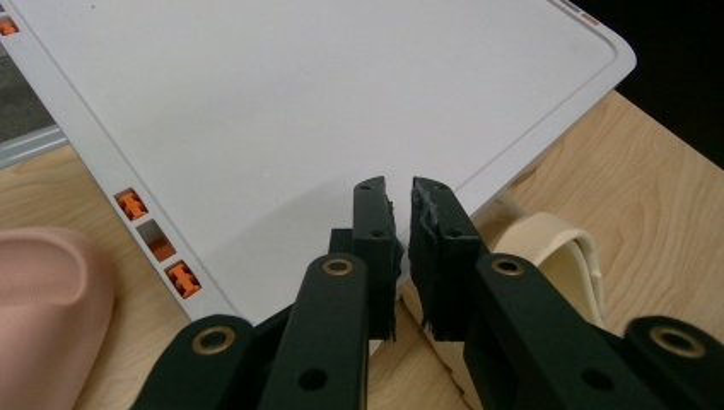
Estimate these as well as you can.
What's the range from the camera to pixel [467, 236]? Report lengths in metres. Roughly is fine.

0.08 metres

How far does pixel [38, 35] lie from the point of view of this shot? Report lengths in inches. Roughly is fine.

5 inches

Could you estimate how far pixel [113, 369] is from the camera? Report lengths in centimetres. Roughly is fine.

22 centimetres

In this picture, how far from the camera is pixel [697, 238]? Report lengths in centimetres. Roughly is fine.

37 centimetres

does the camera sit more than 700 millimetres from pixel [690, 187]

no

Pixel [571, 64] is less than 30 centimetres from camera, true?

yes

